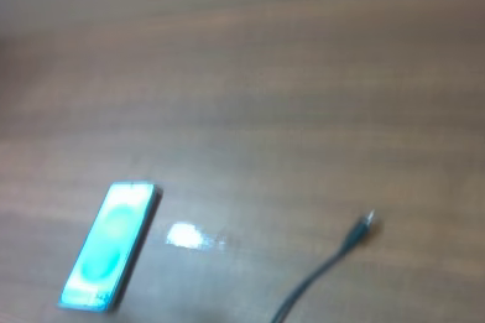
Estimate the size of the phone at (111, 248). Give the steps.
True size: about 14.7 cm
Edges: (84, 309), (142, 182)
Size in pixels = sqrt((142 - 84)^2 + (309 - 182)^2) = 140 px
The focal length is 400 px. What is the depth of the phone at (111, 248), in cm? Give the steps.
Depth = focal length * true size / size in pixels = 400 * 14.7 / 140 = 42.0 cm
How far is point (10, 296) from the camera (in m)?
0.44
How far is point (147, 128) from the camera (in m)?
0.52
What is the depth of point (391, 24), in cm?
48.8
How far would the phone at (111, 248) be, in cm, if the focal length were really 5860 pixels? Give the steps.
Depth = focal length * true size / size in pixels = 5860 * 14.7 / 140 = 615.3 cm
